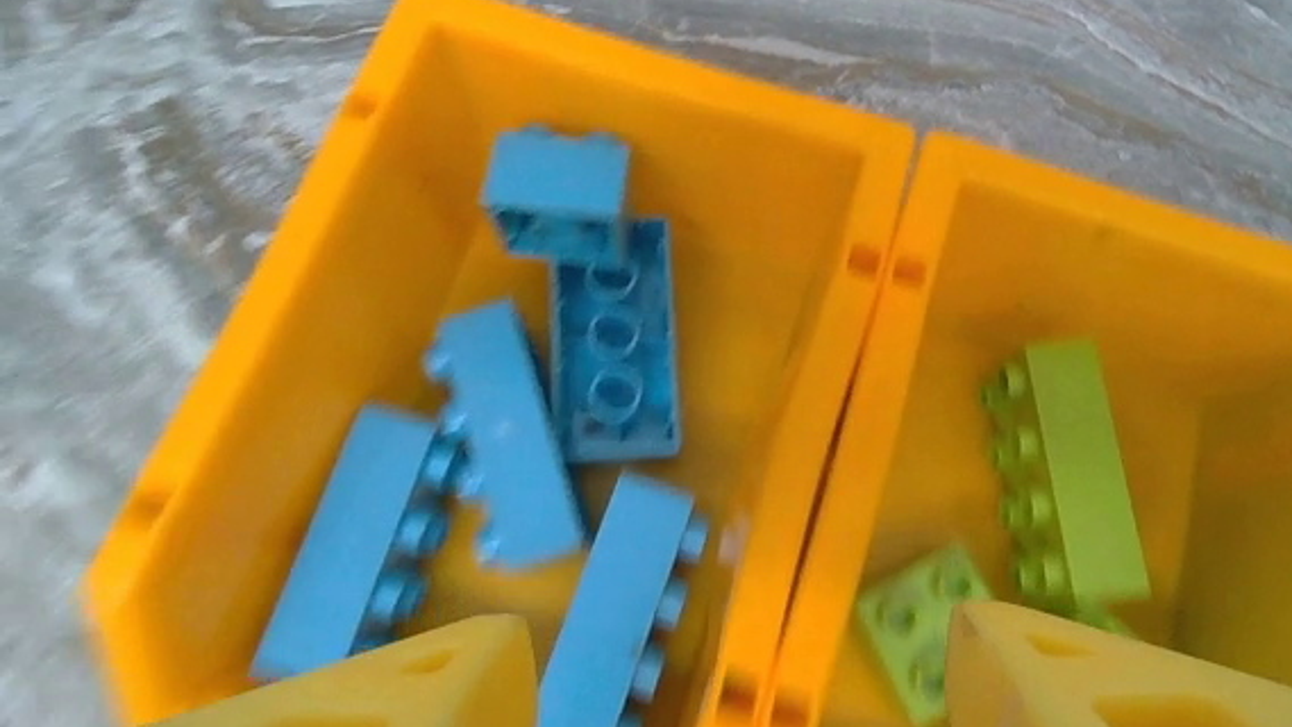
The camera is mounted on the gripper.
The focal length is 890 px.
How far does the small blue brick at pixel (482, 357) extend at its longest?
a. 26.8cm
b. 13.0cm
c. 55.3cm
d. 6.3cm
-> d
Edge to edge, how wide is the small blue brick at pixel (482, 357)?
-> 2.0cm
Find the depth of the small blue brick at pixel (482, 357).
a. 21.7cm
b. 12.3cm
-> a
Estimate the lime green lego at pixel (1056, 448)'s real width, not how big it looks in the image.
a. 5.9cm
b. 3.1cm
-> b
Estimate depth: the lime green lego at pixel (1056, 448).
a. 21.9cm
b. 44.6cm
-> a
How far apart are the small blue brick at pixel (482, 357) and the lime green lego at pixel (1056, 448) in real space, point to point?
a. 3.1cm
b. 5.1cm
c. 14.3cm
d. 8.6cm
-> c
